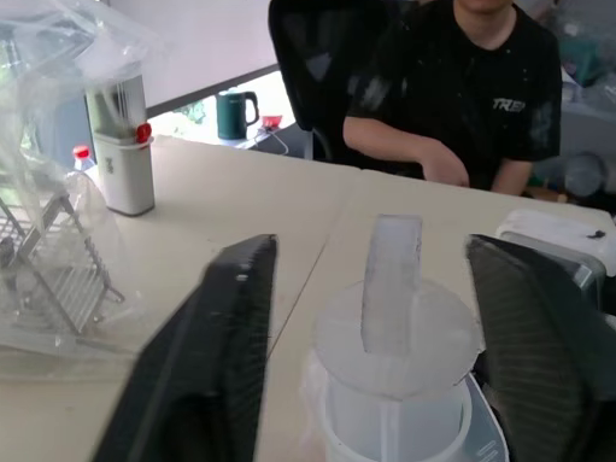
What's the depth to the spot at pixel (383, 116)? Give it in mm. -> 985 mm
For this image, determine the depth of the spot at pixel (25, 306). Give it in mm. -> 337 mm
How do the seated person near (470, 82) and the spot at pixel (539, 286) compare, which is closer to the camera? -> The spot at pixel (539, 286)
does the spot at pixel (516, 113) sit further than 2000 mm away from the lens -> No
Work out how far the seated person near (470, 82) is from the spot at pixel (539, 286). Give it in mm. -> 949 mm
